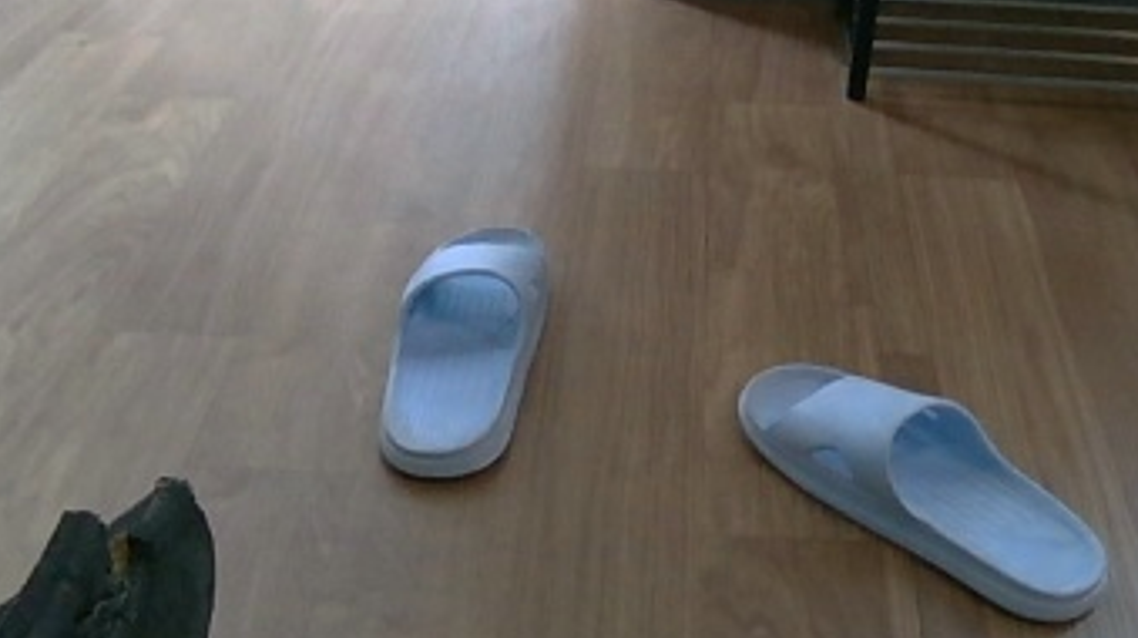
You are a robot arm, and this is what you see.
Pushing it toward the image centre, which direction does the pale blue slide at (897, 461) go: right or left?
left
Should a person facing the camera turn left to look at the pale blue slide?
yes
